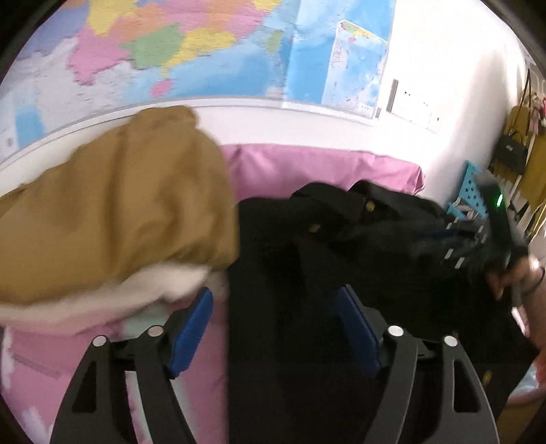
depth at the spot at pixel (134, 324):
15 cm
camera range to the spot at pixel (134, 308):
15 cm
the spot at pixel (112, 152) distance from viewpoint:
12 cm
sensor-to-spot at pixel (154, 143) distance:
15 cm
